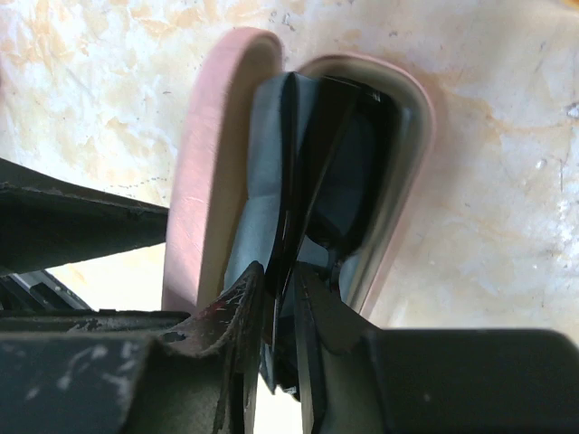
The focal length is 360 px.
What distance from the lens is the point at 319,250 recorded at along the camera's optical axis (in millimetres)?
137

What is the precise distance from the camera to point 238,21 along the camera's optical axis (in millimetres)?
161

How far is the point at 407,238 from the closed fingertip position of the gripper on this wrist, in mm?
56

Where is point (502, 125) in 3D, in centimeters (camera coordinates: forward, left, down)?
(12.3, -7.5, -3.3)

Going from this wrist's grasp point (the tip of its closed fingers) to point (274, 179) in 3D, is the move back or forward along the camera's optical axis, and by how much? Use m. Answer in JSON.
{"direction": "back", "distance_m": 0.025}

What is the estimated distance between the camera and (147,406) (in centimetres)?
4.0

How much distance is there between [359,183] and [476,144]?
0.145 feet

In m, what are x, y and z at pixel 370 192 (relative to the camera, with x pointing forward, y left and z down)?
(0.145, -0.033, -0.011)

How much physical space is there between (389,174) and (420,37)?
0.051 metres

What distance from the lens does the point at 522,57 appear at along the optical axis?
4.52 inches

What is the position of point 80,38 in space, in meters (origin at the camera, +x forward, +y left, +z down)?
(0.215, 0.128, -0.112)

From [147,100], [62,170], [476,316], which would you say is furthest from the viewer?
[62,170]

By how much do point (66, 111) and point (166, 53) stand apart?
0.358 feet

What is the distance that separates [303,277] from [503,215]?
0.259 feet

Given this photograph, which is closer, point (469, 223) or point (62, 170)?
point (469, 223)

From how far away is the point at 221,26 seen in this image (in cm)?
16.6

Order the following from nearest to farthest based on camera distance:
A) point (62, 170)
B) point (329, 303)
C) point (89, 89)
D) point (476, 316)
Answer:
point (329, 303) < point (476, 316) < point (89, 89) < point (62, 170)

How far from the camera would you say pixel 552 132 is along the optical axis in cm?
11.7

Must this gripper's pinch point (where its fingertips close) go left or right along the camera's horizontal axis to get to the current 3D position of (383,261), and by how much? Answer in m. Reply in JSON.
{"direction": "right", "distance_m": 0.047}

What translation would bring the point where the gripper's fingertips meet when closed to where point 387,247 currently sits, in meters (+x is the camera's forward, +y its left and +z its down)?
(0.010, -0.048, -0.008)

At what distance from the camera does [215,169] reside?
0.098 metres

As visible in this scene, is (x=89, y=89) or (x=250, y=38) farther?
(x=89, y=89)

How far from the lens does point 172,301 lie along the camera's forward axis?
0.112 metres

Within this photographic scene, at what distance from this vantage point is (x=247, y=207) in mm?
128

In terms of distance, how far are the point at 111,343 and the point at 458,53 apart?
13.7cm

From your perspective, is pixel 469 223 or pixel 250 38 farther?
pixel 469 223

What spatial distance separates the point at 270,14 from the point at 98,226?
4.42 inches
